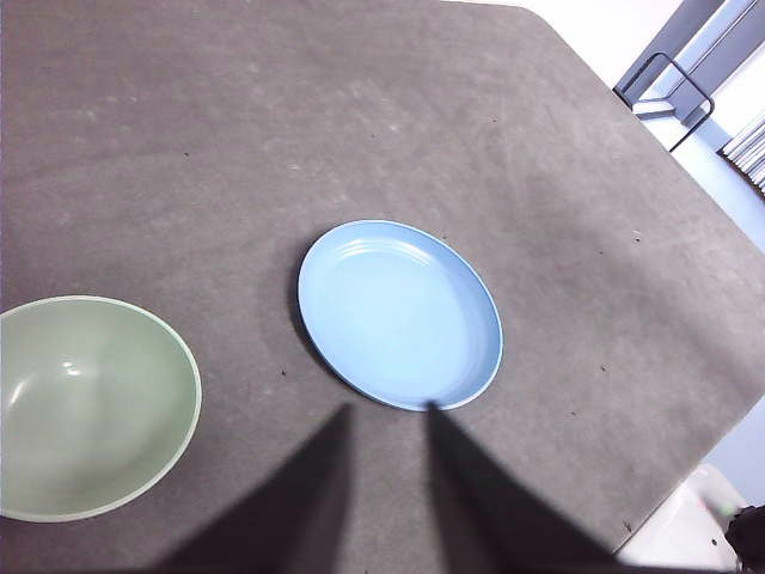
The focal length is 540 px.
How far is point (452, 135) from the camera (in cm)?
72.5
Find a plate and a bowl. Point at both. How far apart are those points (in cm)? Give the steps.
Plate: at (398, 312), depth ≈ 50.5 cm
Bowl: at (86, 405), depth ≈ 36.4 cm
Gap in the image plane ≈ 21.7 cm
Depth gap = 50.5 - 36.4 = 14.1 cm
Distance = √(gap in the image plane² + depth gap²) = √(21.7² + 14.1²) = 25.9 cm
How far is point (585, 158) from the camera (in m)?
0.834
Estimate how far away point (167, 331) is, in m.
0.363
